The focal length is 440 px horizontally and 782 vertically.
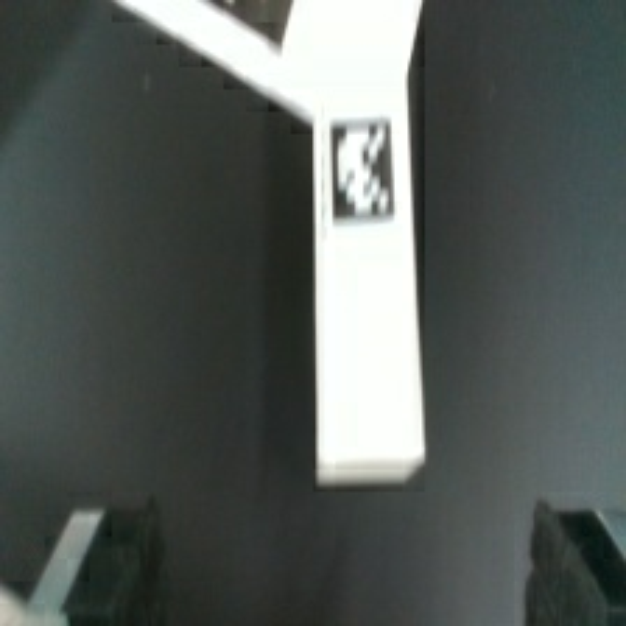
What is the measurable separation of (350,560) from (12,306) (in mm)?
133

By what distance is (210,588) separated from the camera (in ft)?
0.481

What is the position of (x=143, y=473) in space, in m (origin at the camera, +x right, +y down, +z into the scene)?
(-0.060, 0.032, 0.153)

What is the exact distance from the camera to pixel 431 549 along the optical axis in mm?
150

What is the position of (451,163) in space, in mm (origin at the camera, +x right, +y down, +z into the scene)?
(53, -32, 176)

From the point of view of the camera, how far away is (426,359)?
16.2cm

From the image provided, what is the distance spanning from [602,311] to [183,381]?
0.156 m

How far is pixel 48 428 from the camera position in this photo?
0.155 m

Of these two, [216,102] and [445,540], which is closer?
[445,540]

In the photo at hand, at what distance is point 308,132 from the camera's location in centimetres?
17.7

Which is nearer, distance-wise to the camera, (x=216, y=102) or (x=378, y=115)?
(x=378, y=115)

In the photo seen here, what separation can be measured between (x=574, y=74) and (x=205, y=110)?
0.152 meters

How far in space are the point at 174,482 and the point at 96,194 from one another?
0.071 meters

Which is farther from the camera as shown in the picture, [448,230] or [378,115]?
[448,230]

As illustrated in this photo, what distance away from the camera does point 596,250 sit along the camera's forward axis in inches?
6.69

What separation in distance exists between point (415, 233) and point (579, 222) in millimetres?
64

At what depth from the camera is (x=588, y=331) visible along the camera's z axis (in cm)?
16.4

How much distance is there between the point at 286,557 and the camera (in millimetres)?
149

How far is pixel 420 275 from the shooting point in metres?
0.167

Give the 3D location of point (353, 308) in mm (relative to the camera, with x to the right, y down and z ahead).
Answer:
(11, 0, 134)

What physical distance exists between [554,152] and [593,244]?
0.082 feet
